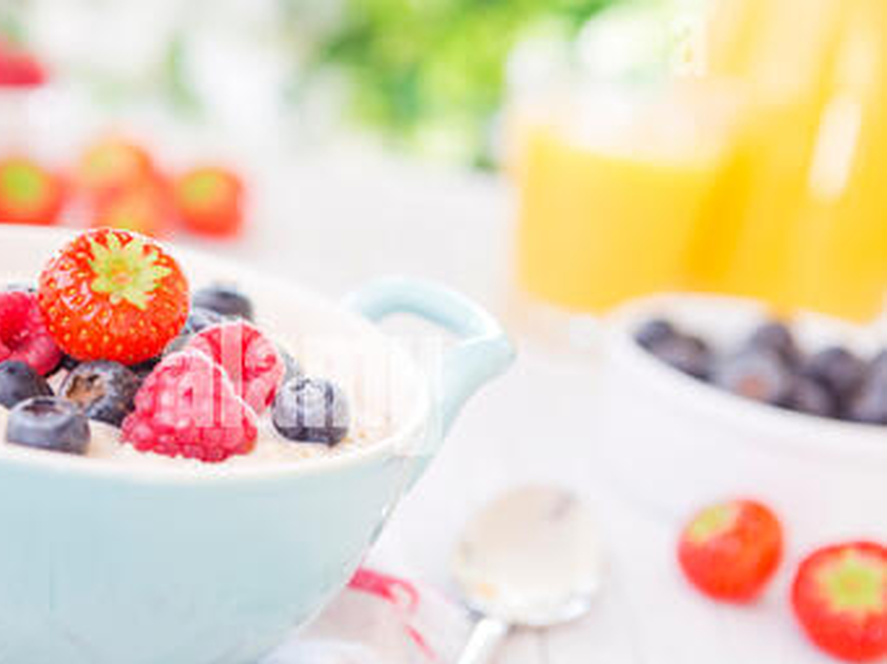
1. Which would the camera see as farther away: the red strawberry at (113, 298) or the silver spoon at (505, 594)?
The silver spoon, by depth.
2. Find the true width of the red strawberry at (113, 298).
Looks like 1 inch.
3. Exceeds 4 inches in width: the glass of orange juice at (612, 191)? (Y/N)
N
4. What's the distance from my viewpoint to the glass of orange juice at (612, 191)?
About 26 inches.
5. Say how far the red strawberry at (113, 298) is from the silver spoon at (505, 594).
Looks like 5 inches.
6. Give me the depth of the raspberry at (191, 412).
Depth: 13 inches.
